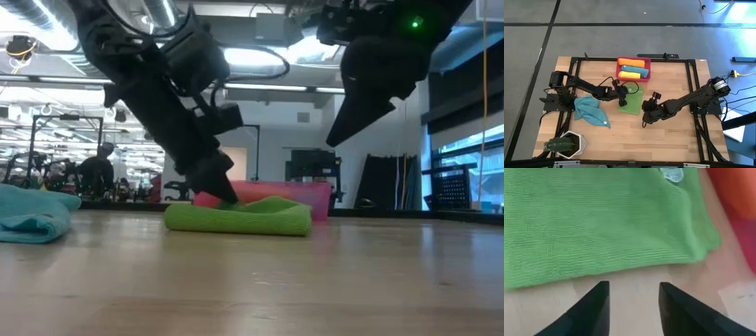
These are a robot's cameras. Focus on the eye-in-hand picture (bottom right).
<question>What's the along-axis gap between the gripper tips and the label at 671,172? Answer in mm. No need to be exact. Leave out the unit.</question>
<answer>190</answer>
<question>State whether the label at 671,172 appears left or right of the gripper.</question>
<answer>right</answer>
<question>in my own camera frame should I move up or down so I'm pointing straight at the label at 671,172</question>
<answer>up</answer>
